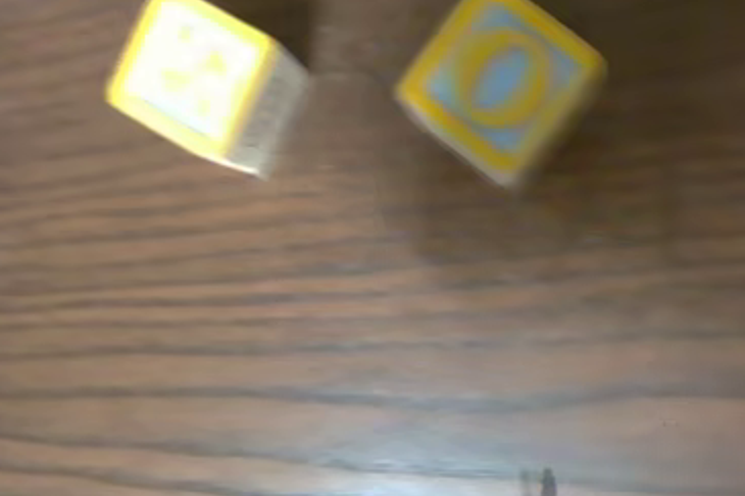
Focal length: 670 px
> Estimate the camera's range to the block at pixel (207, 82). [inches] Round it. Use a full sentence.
Looking through the camera, the block at pixel (207, 82) is about 6 inches away.
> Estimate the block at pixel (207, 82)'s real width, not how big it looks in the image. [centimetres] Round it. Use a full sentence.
To fit around the block at pixel (207, 82), the fingers should spread 4 centimetres.
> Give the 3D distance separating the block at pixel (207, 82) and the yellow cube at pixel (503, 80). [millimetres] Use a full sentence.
Going straight from the block at pixel (207, 82) to the yellow cube at pixel (503, 80) covers 64 millimetres.
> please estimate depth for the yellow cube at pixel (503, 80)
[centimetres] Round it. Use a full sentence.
The estimated depth of the yellow cube at pixel (503, 80) from the camera is 13 centimetres.
